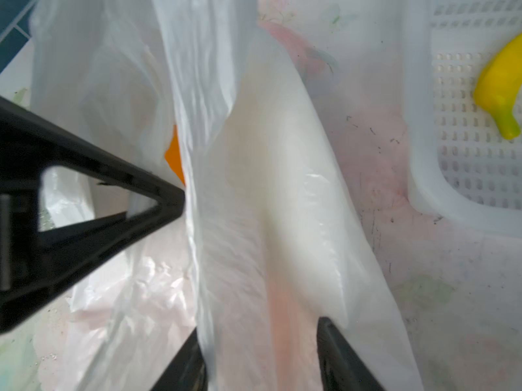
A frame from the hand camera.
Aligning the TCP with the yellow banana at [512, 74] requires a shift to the right.
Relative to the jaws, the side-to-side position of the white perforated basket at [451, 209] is 0.106 m to the right.
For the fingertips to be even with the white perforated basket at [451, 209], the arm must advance 0.045 m.
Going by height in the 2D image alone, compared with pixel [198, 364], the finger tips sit higher.
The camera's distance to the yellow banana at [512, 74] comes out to 0.208 m.
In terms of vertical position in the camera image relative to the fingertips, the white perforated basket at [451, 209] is further up.
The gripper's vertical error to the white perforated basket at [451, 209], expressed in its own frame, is 0.030 m up.
